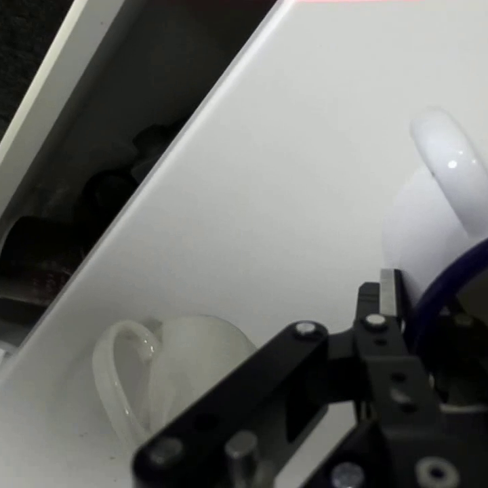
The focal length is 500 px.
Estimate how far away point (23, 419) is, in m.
0.388
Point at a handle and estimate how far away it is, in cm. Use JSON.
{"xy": [131, 429], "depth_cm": 26.0}
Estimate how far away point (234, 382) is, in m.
0.107
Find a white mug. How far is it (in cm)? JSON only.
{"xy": [203, 348], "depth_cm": 31.5}
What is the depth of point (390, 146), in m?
0.260
